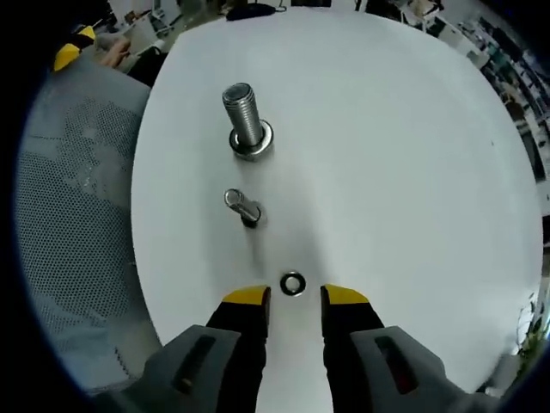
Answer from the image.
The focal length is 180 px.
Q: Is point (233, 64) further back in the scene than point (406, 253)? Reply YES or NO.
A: YES.
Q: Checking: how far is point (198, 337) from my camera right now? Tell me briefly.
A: Depth: 5.0 cm.
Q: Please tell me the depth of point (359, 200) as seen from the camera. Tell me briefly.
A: 14.6 cm or so.
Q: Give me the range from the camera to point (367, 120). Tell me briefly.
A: About 16.4 cm from the camera.
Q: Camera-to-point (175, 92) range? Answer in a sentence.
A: It's roughly 17.7 cm from the lens.
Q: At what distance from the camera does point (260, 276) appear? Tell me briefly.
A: Roughly 13.4 cm.
